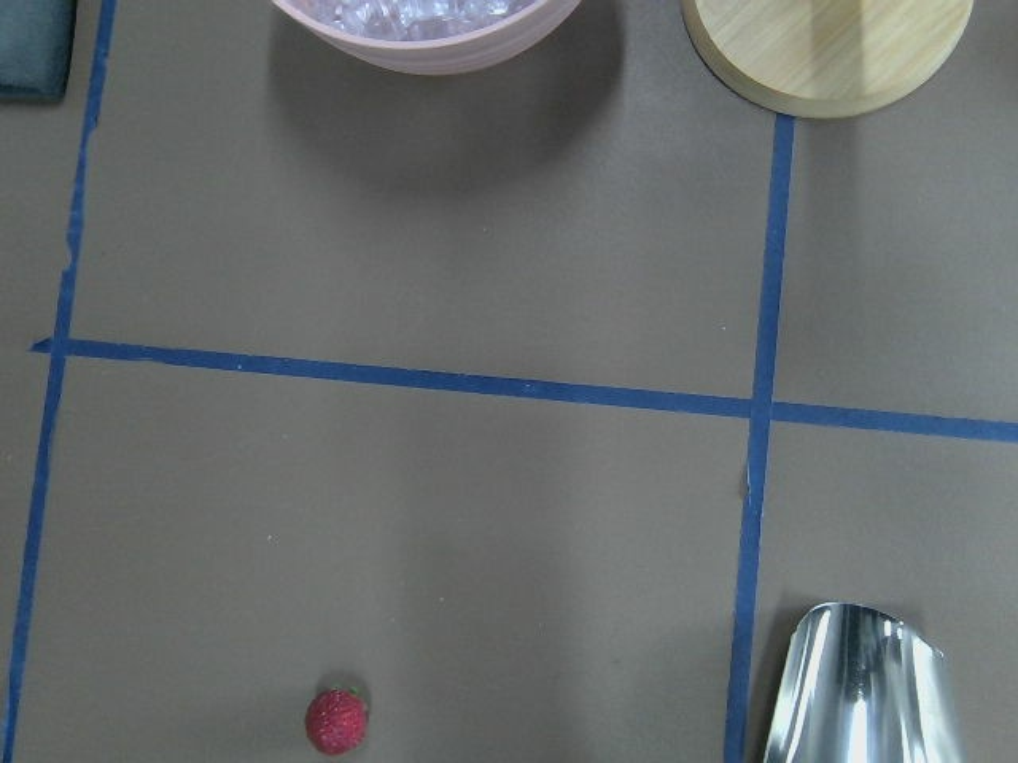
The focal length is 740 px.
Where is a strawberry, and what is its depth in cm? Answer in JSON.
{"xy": [338, 714], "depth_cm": 37.6}
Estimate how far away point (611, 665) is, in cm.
38.4
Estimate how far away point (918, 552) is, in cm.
37.1
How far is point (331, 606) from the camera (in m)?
0.402
